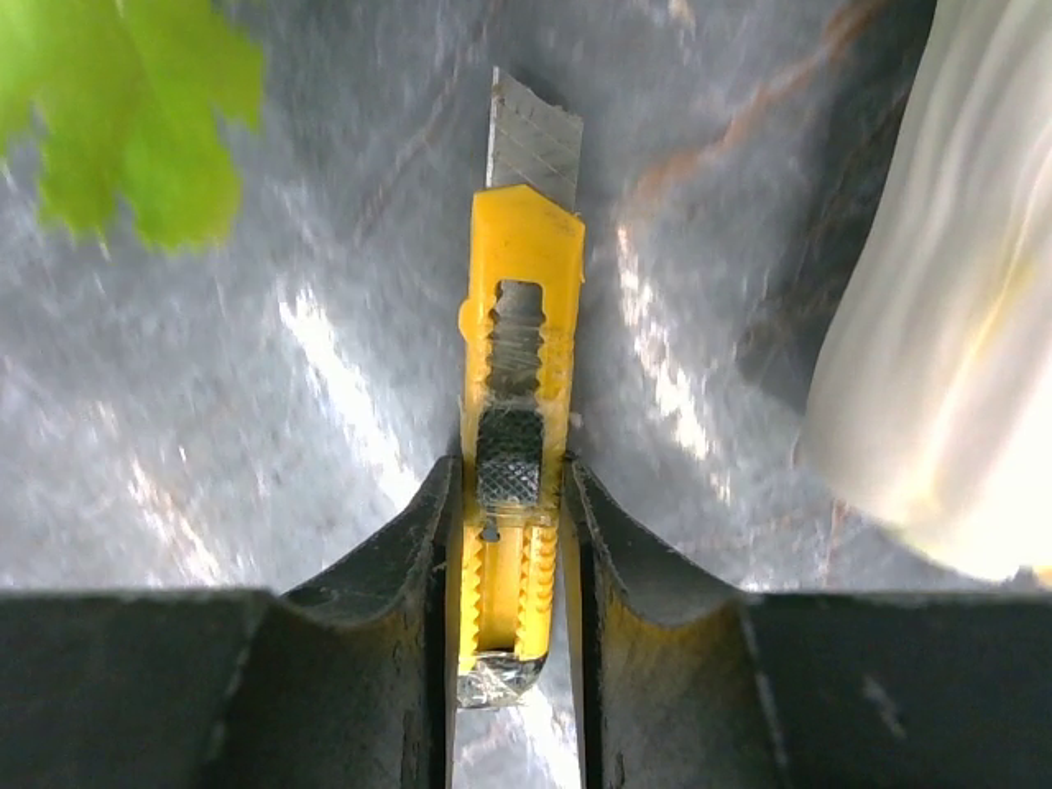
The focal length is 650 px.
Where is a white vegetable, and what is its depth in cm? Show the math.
Position in the image: (937, 329)
Opposite edges: (925, 51), (925, 558)
Size in the image = 558 - 51 = 507 px
Actual size ≈ 8.3 cm
Distance = focal length * actual size / size in the image = 650 * 8.3 / 507 = 10.6 cm
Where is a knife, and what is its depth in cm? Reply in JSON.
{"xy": [523, 329], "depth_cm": 13.0}
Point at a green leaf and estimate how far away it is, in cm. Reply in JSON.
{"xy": [133, 115], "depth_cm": 8.2}
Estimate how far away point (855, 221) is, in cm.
13.1
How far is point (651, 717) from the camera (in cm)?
6.0
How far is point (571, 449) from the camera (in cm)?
15.0
